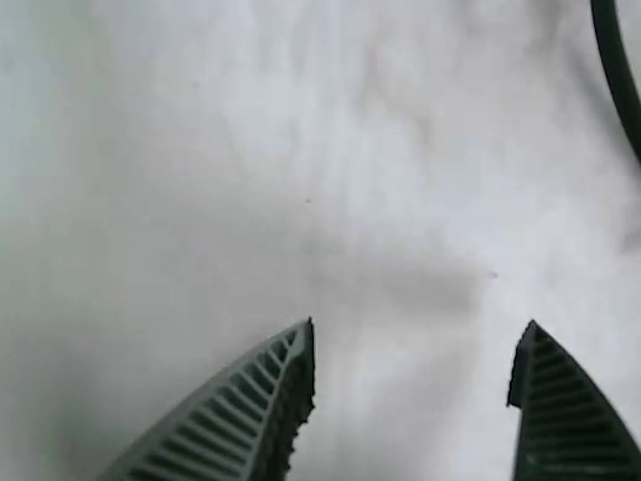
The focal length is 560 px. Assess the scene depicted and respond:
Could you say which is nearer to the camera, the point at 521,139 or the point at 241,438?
the point at 241,438

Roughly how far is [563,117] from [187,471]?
106 mm

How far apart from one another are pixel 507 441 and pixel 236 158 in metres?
0.099

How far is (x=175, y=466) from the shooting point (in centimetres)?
8.5

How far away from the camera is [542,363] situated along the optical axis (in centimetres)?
10.2

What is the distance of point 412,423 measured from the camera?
0.470 feet

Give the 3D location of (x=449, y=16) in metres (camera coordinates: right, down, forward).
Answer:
(0.030, -0.052, 0.128)

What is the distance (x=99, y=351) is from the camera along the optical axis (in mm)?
161

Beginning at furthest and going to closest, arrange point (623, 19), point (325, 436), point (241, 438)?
point (325, 436)
point (623, 19)
point (241, 438)

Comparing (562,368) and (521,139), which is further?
(521,139)

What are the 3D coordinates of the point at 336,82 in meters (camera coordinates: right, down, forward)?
(0.004, -0.039, 0.136)

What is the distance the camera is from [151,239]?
0.502 feet

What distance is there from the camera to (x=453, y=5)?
128mm

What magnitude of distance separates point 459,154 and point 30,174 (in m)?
0.116

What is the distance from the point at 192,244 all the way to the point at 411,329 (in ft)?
0.201

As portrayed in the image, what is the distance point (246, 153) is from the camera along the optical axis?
0.472 feet

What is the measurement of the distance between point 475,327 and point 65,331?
11.3cm

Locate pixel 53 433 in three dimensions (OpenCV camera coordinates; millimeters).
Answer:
(-78, 56, 168)

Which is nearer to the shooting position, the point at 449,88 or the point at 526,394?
the point at 526,394

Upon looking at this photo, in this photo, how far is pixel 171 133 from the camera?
0.148 meters

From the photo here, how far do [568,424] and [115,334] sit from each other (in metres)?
0.119

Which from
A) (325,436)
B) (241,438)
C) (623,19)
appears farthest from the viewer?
(325,436)

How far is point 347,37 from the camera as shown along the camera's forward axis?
0.441 feet
